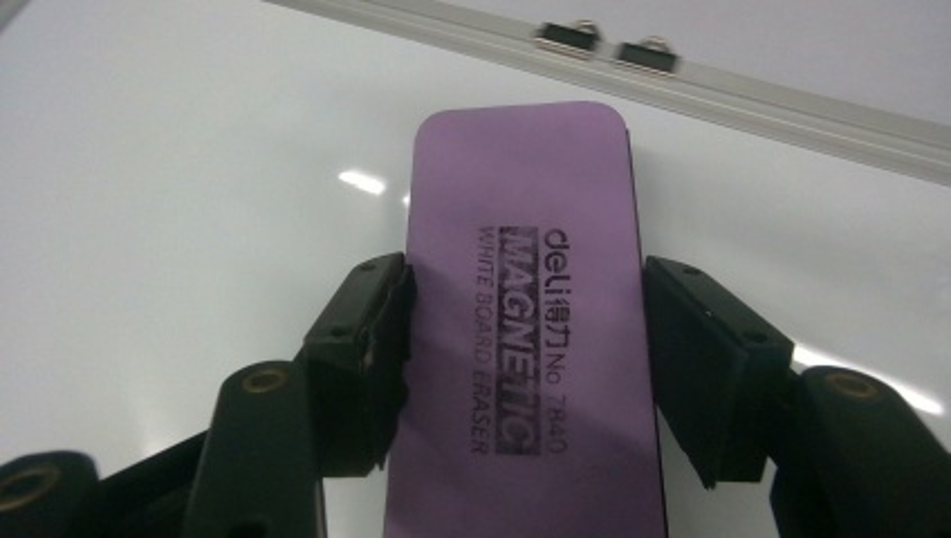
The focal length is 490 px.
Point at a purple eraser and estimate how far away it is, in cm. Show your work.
Pixel: (523, 453)
Edge pixels: (413, 320), (642, 320)
Size in the image = 642 - 413 = 229 px
True size ≈ 4.1 cm
Distance from the camera = focal length * true size / size in the image = 490 * 4.1 / 229 = 8.8 cm
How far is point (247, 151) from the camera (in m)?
0.157
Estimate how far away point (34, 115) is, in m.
0.174
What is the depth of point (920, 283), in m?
0.120
